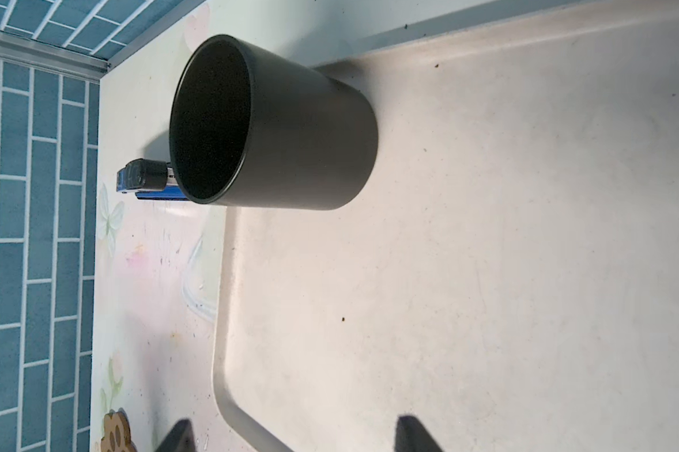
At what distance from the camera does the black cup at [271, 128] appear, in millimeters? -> approximately 181 millimeters
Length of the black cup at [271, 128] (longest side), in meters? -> approximately 0.123 meters
